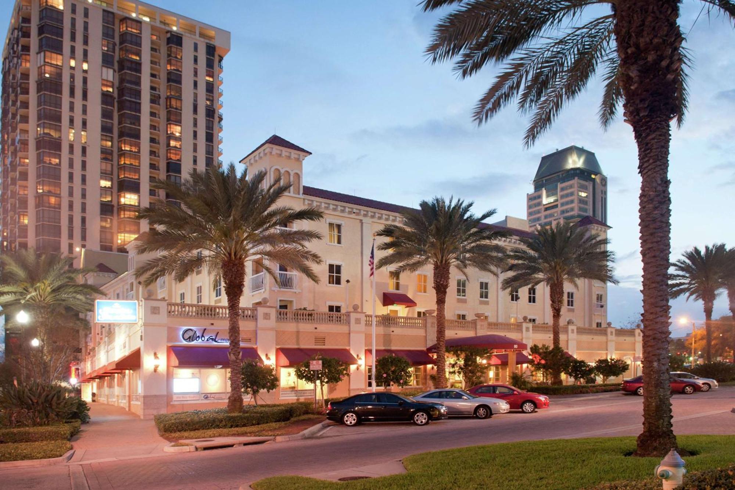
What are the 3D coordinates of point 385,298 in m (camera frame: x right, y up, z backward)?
(1.29, -3.85, -49.00)

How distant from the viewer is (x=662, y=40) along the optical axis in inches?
507

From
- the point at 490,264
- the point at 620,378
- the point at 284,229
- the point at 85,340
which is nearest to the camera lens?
the point at 284,229

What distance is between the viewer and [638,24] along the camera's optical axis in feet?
42.7

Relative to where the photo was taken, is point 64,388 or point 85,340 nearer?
point 64,388

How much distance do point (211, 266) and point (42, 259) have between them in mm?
26171

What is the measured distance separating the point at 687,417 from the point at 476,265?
1797 cm

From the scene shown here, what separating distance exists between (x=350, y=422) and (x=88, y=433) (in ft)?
34.3

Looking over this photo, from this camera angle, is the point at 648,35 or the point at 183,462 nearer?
the point at 648,35

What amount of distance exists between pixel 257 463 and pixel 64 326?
174 feet

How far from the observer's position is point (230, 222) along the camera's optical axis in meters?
29.0

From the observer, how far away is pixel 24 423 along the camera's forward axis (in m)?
24.2

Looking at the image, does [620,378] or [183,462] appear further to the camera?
[620,378]

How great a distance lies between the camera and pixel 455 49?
50.1ft

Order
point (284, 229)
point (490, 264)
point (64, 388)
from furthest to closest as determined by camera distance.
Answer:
point (490, 264), point (284, 229), point (64, 388)

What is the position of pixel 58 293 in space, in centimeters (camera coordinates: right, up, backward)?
(-2288, -356, -5016)

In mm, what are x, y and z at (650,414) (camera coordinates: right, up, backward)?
(5410, -3241, -12969)

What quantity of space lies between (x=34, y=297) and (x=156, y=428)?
25.6m

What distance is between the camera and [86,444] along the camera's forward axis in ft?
77.3

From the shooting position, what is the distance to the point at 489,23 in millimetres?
14789

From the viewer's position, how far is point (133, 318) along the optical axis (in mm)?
35125

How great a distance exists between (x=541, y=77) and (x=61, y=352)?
166 ft

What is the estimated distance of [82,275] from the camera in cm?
5897
